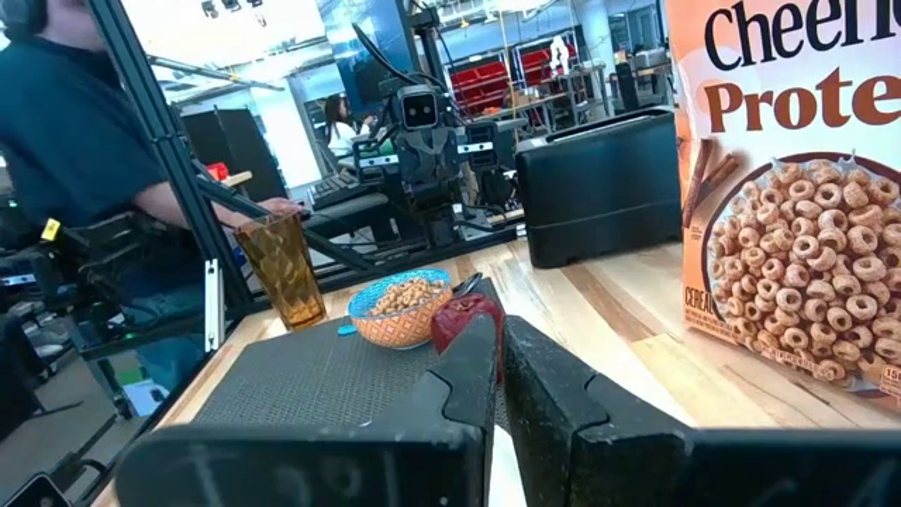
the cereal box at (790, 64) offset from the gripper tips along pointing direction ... 219 mm
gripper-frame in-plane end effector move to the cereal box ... right 205 mm and up 70 mm
